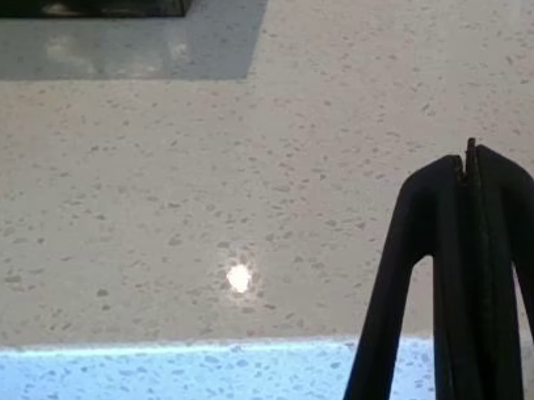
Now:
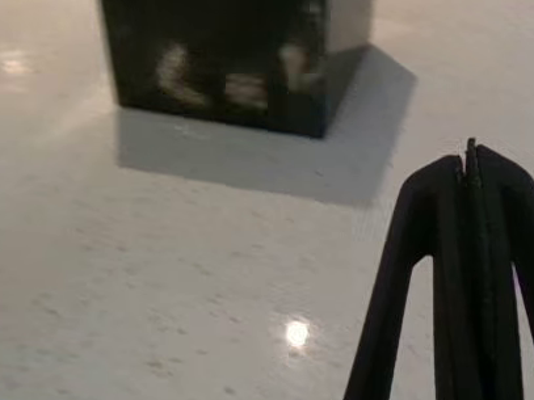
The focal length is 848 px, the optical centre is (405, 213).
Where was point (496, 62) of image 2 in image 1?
out of view
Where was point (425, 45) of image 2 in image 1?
out of view
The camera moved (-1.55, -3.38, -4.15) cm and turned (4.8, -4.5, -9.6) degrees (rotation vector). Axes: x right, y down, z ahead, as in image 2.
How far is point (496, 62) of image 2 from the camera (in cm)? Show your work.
Same point in image 1: out of view, so can't triangulate
Estimated depth ≈ 54.0 cm
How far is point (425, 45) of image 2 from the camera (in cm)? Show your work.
Same point in image 1: out of view, so can't triangulate
Estimated depth ≈ 55.6 cm
